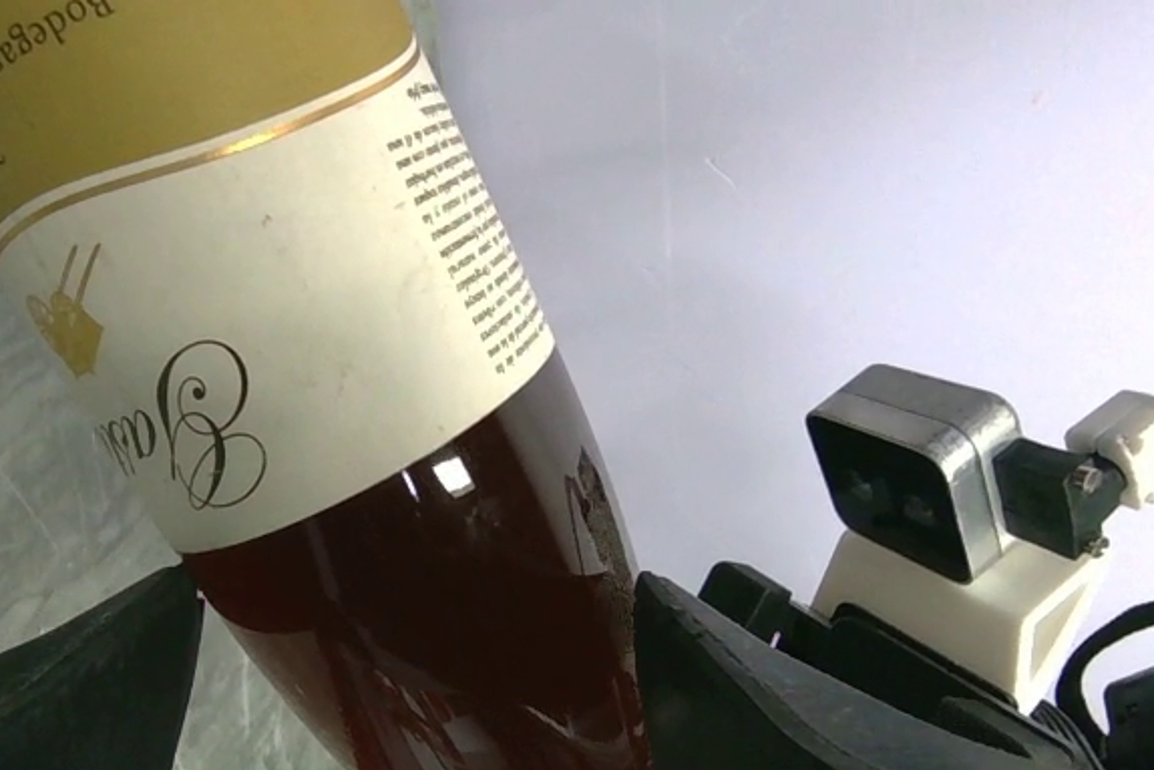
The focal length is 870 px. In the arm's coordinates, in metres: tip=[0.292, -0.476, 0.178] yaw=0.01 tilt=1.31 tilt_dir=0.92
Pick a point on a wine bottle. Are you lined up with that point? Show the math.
Wine bottle: at (198, 161)
Where the gripper would land if it went straight down: (418, 589)
Gap right in the picture ~ -0.052 m
Gap up in the picture ~ 0.058 m
Picture right, in the arm's axes = (cos(yaw), sin(yaw)) = (cos(0.01), sin(0.01)) = (1.000, 0.010)
Picture up, in the arm's axes = (-sin(yaw), cos(yaw)) = (-0.010, 1.000)
Move = gap right * picture right + gap up * picture up = -0.052 * (1.000, 0.010) + 0.058 * (-0.010, 1.000) = (-0.053, 0.057) m
Target = tip + move = (0.292, -0.476) + (-0.053, 0.057) = (0.239, -0.419) m
Distance to move = sqrt((-0.053)**2 + 0.057**2) = 0.078 m
Lined up (within 0.02 m)? 0.078 >= 0.02, so no
